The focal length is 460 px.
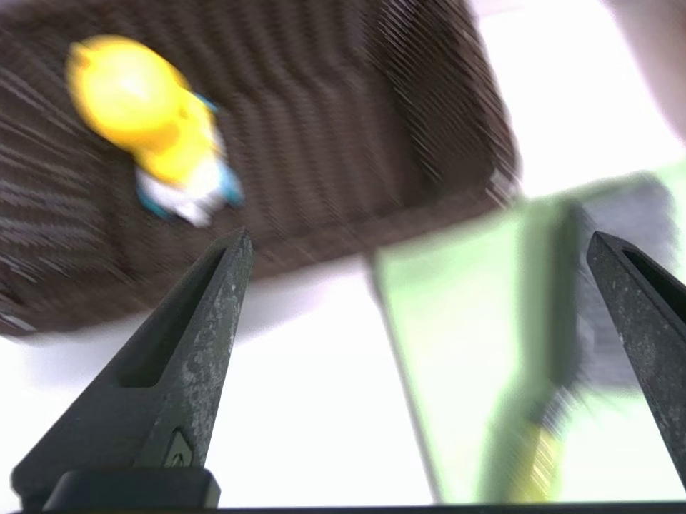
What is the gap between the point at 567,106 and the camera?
36.9cm

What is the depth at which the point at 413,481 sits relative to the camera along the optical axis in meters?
0.299

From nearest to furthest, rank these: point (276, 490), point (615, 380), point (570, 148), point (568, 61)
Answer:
point (615, 380) < point (276, 490) < point (570, 148) < point (568, 61)

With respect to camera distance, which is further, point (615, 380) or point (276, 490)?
point (276, 490)

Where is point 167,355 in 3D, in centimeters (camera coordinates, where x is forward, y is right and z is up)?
(8.5, -3.1, -1.8)

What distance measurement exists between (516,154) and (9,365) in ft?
1.185

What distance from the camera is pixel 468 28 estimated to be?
0.870 feet

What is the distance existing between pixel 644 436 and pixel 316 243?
26.0 centimetres

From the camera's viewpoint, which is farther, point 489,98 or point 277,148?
point 277,148

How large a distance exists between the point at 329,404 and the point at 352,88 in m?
0.243

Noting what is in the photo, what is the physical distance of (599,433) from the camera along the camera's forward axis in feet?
0.975

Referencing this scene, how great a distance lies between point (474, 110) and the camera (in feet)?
0.861

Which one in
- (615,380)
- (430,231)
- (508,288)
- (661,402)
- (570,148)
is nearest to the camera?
(661,402)

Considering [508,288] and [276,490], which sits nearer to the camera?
[276,490]

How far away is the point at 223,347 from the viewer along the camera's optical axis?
102 mm

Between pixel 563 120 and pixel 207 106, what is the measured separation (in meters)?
0.287

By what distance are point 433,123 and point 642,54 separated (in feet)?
0.742

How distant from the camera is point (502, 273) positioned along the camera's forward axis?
33.2cm

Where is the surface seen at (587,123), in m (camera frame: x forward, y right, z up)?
(0.363, 0.202, 0.111)

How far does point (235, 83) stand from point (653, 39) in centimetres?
36.3

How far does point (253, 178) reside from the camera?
354mm

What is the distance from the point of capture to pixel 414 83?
333 millimetres

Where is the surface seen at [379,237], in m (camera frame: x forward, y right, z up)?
(0.243, 0.020, 0.010)
